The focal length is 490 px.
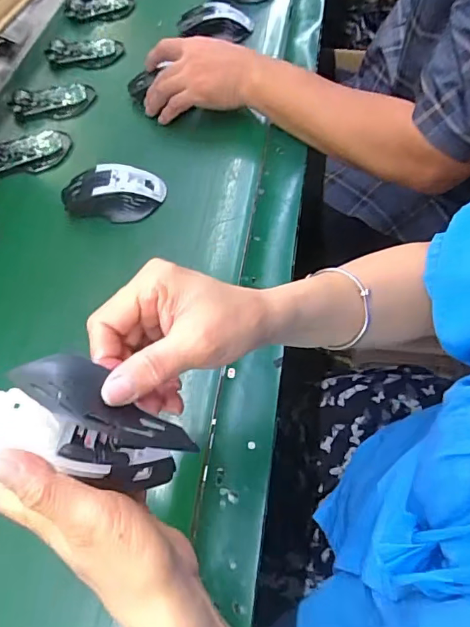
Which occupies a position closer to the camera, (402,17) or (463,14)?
(463,14)

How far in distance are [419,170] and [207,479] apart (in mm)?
399

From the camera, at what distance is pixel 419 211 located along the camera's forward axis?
0.696 m

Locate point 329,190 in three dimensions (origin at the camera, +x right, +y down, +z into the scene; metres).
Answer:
(0.144, -0.190, 0.745)

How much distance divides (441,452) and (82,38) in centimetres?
78.6

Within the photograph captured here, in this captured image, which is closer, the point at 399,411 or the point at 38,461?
the point at 38,461

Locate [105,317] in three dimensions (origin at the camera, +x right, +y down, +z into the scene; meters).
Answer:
(-0.069, 0.002, 0.262)

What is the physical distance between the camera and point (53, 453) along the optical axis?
258 mm

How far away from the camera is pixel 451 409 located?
0.323 metres

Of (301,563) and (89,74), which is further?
(89,74)

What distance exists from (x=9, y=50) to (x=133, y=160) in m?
0.337

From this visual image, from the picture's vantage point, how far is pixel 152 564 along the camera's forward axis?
0.774ft

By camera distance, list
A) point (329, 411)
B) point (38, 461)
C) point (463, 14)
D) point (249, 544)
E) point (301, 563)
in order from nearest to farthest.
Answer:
point (38, 461) < point (249, 544) < point (463, 14) < point (301, 563) < point (329, 411)

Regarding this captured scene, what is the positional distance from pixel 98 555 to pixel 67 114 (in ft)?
1.967

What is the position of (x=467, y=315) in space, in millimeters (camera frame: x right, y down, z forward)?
(156, 1, 331)

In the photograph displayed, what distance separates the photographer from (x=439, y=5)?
51.3 cm

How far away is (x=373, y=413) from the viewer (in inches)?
24.64

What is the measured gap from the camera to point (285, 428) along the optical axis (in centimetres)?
74.4

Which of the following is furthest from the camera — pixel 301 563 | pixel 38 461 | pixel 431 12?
pixel 301 563

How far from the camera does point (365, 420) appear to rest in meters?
0.626

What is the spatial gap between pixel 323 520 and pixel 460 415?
339 millimetres

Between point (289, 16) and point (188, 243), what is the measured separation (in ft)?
1.411

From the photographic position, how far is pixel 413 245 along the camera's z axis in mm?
416
